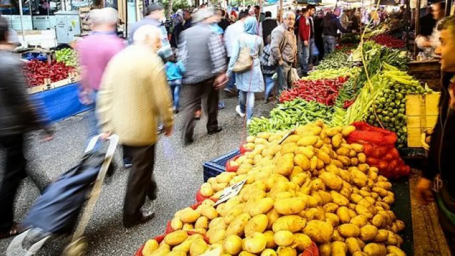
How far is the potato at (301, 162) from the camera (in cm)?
274.6
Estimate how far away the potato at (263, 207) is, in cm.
229.7
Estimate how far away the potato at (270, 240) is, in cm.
210.4
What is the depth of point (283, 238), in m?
2.049
